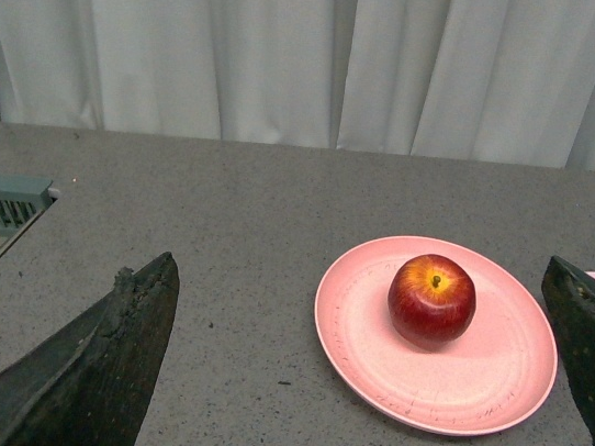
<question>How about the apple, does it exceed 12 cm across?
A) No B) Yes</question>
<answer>A</answer>
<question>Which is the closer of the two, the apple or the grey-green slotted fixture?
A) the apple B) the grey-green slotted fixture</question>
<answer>A</answer>
